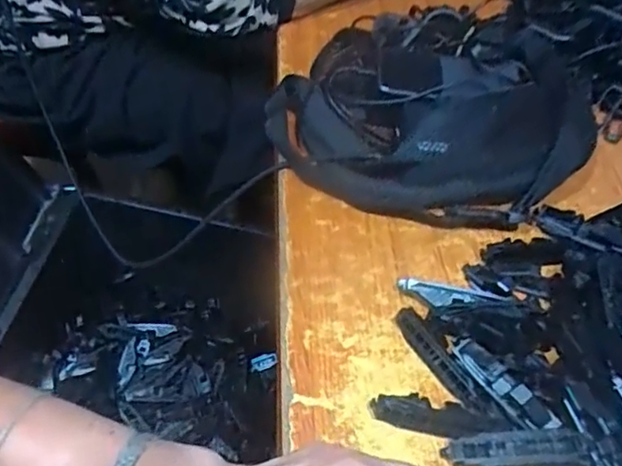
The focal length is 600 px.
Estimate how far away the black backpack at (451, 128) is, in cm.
52.8
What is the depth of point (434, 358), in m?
0.400
